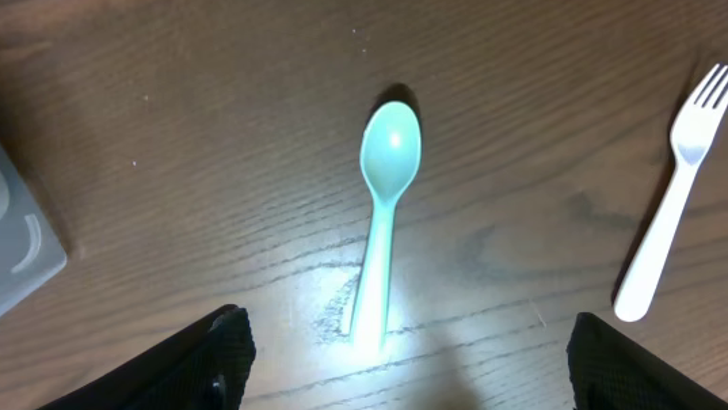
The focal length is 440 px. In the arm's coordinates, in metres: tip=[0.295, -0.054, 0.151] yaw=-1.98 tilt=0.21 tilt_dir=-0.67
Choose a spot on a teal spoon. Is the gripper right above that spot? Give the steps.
Teal spoon: pixel (382, 215)
Where the gripper would land: (389, 186)
Offset right in the picture ≈ -0.004 m
Offset up in the picture ≈ -0.017 m
Picture right, in the arm's axes = (cos(yaw), sin(yaw)) = (cos(-1.98), sin(-1.98)) = (-0.398, -0.917)
Picture up, in the arm's axes = (-sin(yaw), cos(yaw)) = (0.917, -0.398)
Move = offset right × picture right + offset up × picture up = -0.004 × (-0.398, -0.917) + (-0.017) × (0.917, -0.398) = (-0.014, 0.010) m
Goal = tip + move = (0.295, -0.054) + (-0.014, 0.010) = (0.281, -0.044) m
Distance to move = √((-0.014)² + 0.010²) = 0.017 m
Lined up (within 0.02 m)? 0.017 < 0.02, so yes
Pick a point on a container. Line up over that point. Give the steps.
Container: pixel (8, 232)
Where the gripper would land: (389, 186)
Offset right in the picture ≈ -0.218 m
Offset up in the picture ≈ -0.029 m
Picture right, in the arm's axes = (cos(yaw), sin(yaw)) = (cos(-1.98), sin(-1.98)) = (-0.398, -0.917)
Picture up, in the arm's axes = (-sin(yaw), cos(yaw)) = (0.917, -0.398)
Move = offset right × picture right + offset up × picture up = -0.218 × (-0.398, -0.917) + (-0.029) × (0.917, -0.398) = (0.060, 0.211) m
Goal = tip + move = (0.295, -0.054) + (0.060, 0.211) = (0.355, 0.157) m
Distance to move = √(0.060² + 0.211²) = 0.219 m
Lined up already (within 0.02 m)? 0.219 ≥ 0.02, so no
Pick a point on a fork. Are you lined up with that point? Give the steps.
Fork: pixel (673, 207)
Where the gripper would land: (389, 186)
Offset right in the picture ≈ 0.166 m
Offset up in the picture ≈ -0.013 m
Picture right, in the arm's axes = (cos(yaw), sin(yaw)) = (cos(-1.98), sin(-1.98)) = (-0.398, -0.917)
Picture up, in the arm's axes = (-sin(yaw), cos(yaw)) = (0.917, -0.398)
Move = offset right × picture right + offset up × picture up = 0.166 × (-0.398, -0.917) + (-0.013) × (0.917, -0.398) = (-0.078, -0.147) m
Goal = tip + move = (0.295, -0.054) + (-0.078, -0.147) = (0.217, -0.201) m
Distance to move = √((-0.078)² + (-0.147)²) = 0.166 m
Lined up (within 0.02 m)? 0.166 ≥ 0.02, so no
